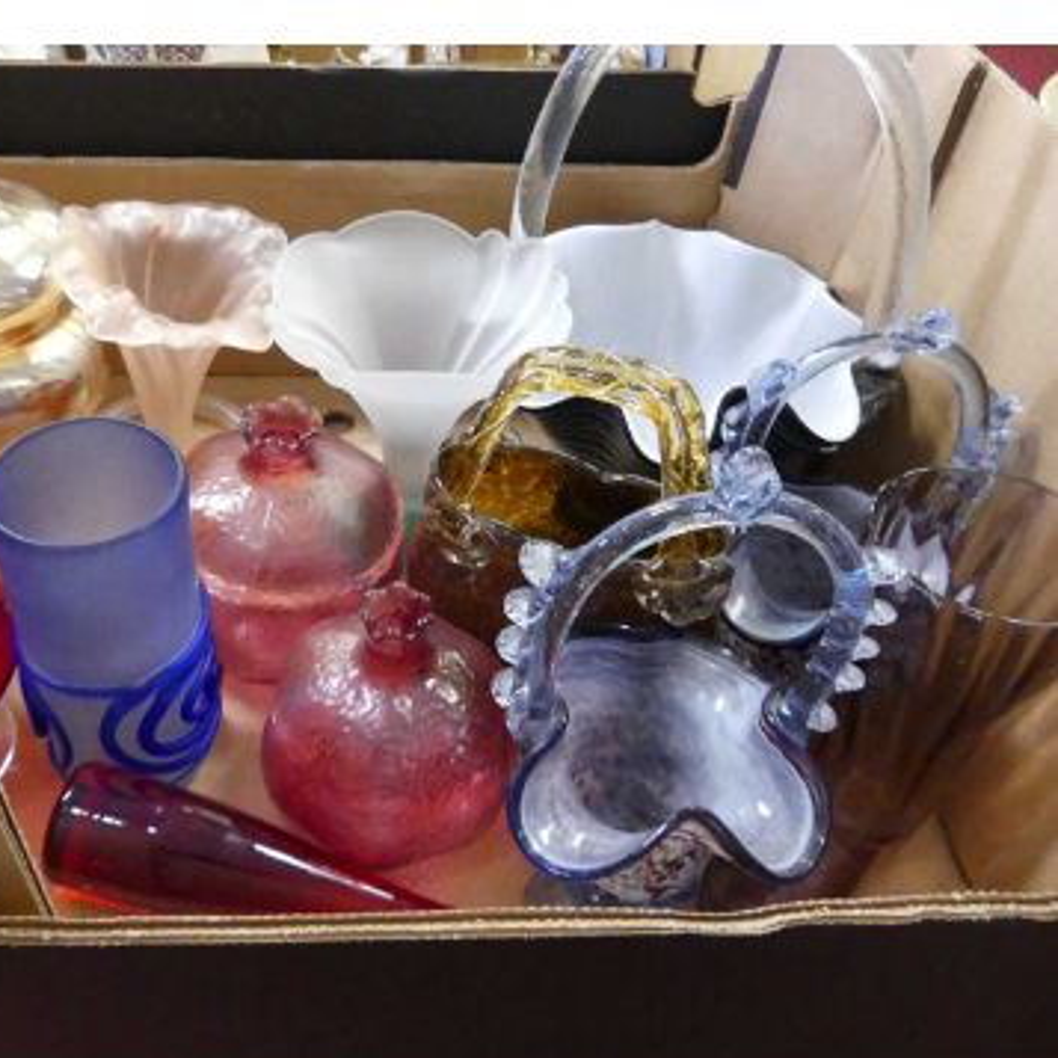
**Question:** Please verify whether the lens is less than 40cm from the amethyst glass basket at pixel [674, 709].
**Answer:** no

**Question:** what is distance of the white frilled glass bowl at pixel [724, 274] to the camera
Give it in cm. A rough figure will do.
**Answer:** around 98cm

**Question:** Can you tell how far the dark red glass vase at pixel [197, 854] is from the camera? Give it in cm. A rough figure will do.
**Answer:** around 79cm

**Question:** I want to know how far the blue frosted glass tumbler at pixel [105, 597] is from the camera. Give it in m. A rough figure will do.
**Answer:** around 0.77m

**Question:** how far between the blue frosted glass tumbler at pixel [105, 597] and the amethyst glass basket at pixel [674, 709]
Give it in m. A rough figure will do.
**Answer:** around 0.25m

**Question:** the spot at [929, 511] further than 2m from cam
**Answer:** no

